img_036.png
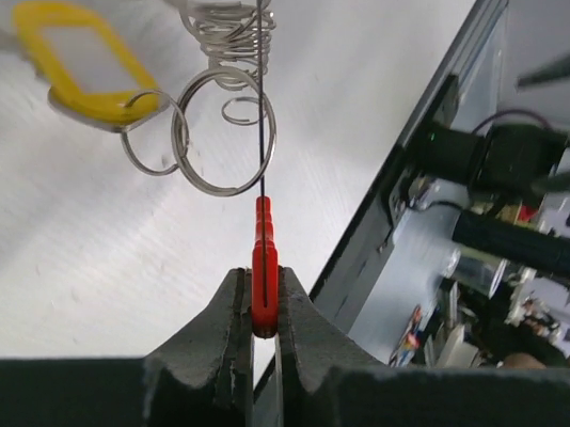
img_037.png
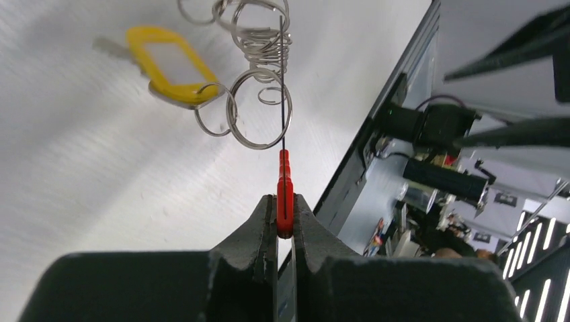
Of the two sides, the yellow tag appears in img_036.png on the left.
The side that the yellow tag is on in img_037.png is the left.
